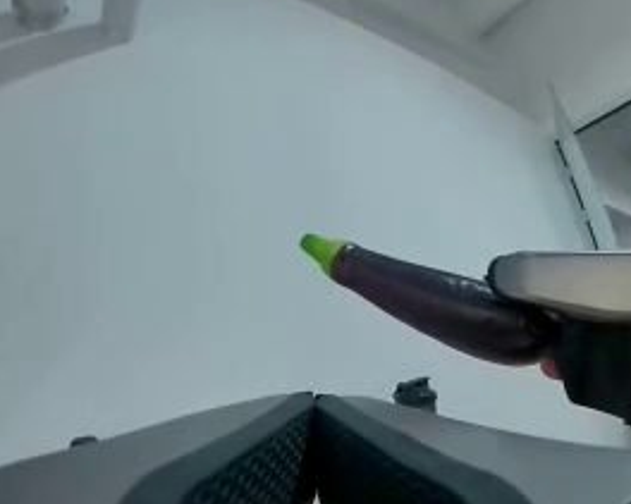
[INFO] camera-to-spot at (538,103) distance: 246 centimetres
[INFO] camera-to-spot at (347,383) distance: 90 centimetres
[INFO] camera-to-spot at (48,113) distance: 69 centimetres
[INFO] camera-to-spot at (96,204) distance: 71 centimetres
